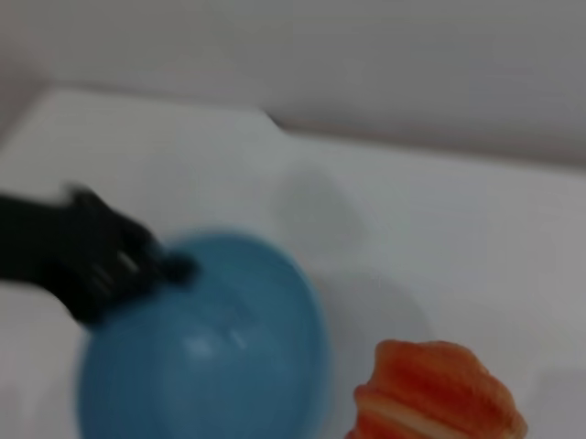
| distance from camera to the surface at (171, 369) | 0.425 metres. |
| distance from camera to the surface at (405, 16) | 0.373 metres. |
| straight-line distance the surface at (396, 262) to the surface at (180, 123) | 0.337 metres. |
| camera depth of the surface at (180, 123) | 0.639 metres. |
